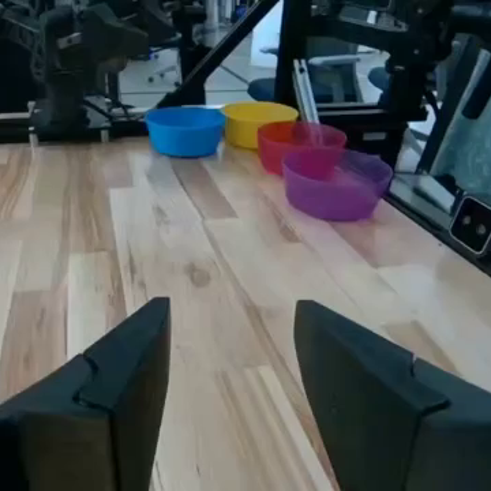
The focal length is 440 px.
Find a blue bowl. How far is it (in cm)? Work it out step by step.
Pixel: (179, 141)
Edge pixels: (149, 132), (221, 132)
Apparent size = 221 − 149 = 72 px
Physical size ≈ 10.6 cm
Depth = focal length × physical size / apparent size = 440 × 10.6 / 72 = 64.8 cm
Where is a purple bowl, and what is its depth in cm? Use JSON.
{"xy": [326, 168], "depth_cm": 54.7}
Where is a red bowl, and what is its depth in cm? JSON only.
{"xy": [288, 131], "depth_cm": 61.1}
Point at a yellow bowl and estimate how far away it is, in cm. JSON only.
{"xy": [239, 116], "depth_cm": 71.1}
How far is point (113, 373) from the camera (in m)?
0.07
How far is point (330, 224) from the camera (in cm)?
46.9
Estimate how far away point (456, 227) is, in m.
0.42
